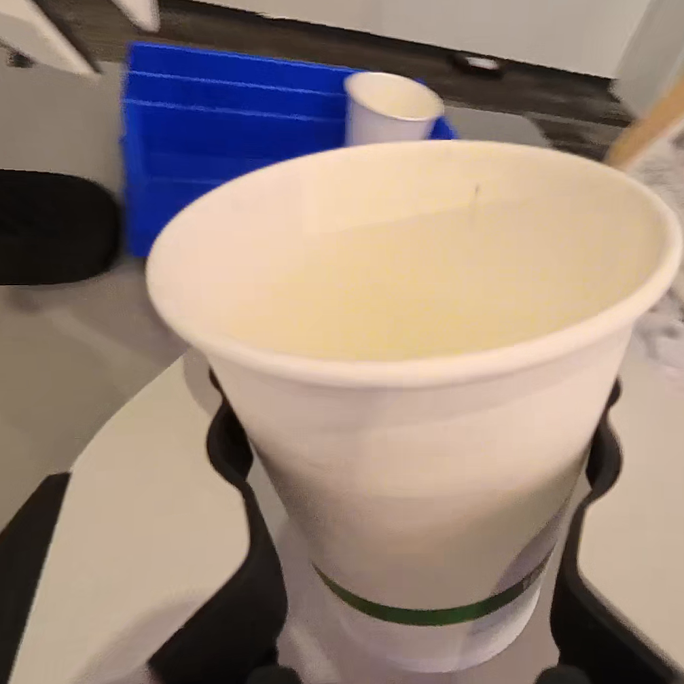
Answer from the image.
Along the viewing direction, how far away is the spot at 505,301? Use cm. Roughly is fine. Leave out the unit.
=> 12
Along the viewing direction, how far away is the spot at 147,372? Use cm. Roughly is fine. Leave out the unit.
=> 42
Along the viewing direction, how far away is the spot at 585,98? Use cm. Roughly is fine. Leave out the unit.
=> 311
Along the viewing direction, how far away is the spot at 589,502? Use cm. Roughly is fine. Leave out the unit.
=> 8
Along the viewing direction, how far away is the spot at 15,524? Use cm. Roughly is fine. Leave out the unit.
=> 8
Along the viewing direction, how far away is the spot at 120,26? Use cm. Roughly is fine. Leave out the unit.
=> 246
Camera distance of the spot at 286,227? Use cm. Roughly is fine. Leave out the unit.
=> 13
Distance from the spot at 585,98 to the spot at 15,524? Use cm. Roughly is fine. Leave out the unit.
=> 366
